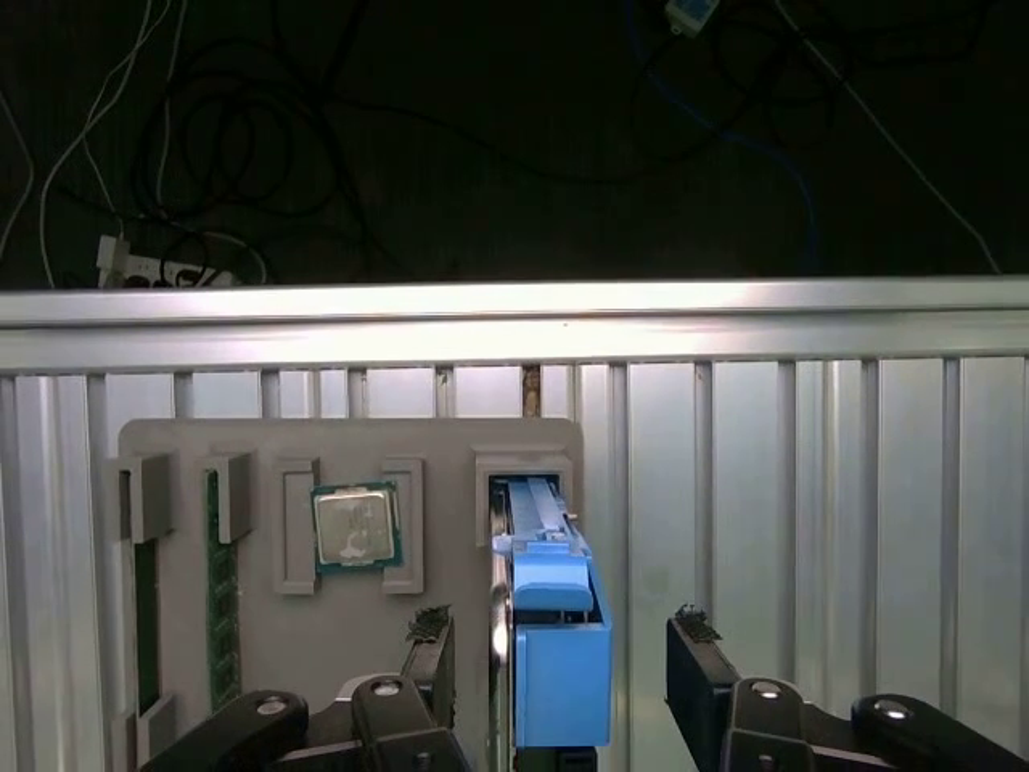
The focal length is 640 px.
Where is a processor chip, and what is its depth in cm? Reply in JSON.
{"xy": [356, 525], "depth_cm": 27.2}
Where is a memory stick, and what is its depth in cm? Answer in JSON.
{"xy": [214, 597], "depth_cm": 26.2}
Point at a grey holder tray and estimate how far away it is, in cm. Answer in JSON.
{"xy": [259, 459], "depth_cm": 28.1}
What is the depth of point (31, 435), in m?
0.285
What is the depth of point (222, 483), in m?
0.260
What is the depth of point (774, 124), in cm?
110.5
